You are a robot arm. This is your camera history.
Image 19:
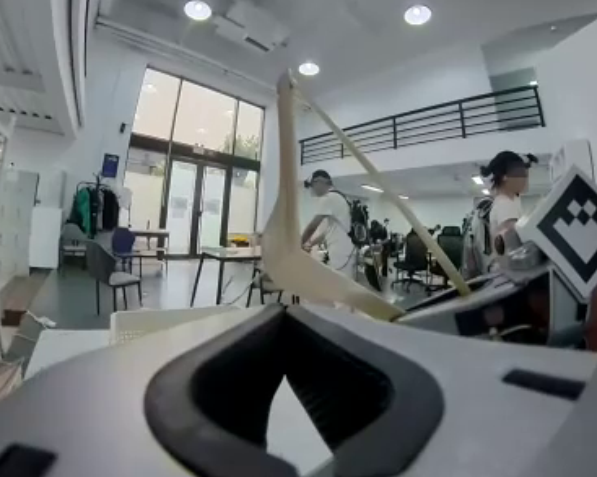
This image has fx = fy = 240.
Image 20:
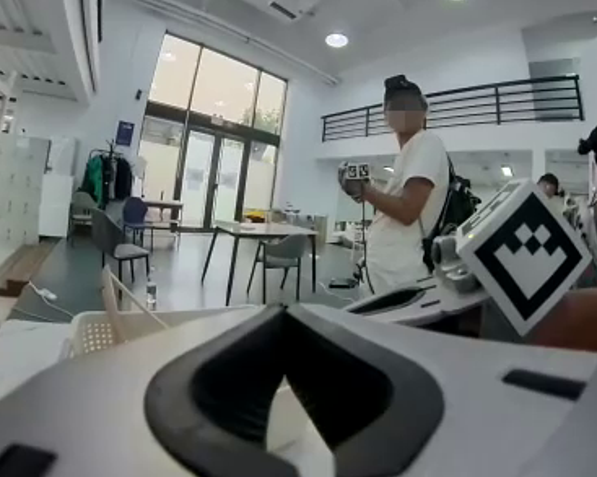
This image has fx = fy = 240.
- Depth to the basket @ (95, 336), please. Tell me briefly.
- 0.36 metres, roughly.
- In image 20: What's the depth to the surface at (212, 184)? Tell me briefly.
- Maybe 5.50 metres.
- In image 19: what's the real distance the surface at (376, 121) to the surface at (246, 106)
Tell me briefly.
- Just about 3.64 metres.
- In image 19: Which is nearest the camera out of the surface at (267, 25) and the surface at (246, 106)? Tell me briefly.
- The surface at (267, 25) is nearer the lens.
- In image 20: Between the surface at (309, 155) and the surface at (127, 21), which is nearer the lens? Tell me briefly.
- The surface at (127, 21), by the look of it.
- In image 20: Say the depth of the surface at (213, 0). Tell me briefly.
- Looks like 3.66 metres.
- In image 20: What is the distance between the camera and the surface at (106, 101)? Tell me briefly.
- Looks like 3.33 metres.
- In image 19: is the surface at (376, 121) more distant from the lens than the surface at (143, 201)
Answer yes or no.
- Yes.
